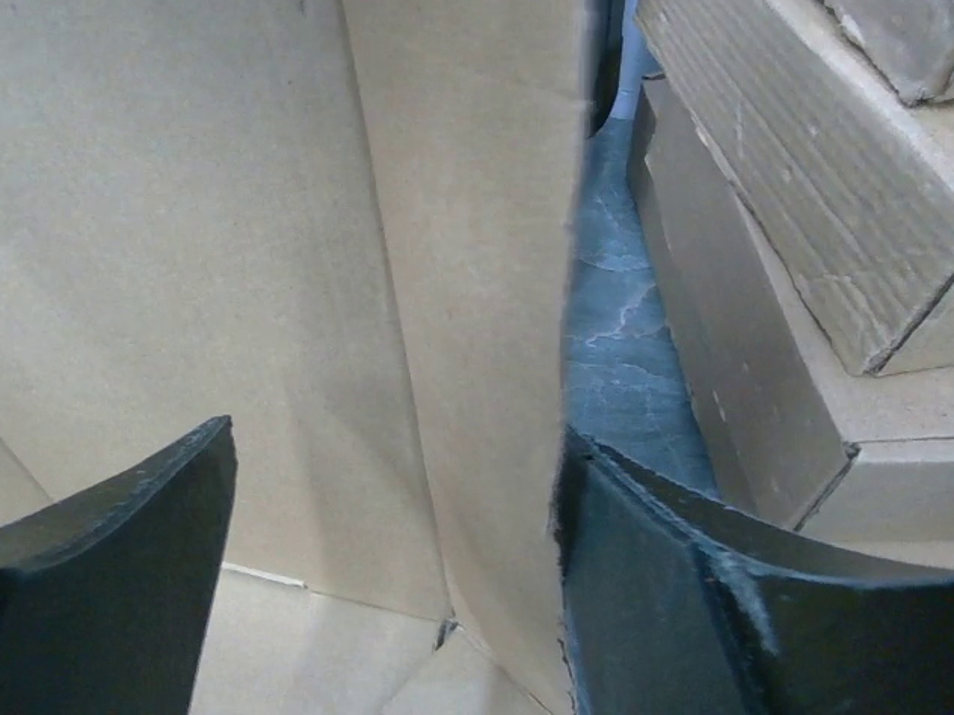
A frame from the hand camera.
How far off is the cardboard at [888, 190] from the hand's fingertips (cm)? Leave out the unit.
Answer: 11.9
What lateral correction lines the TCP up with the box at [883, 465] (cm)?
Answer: 11.1 to the right
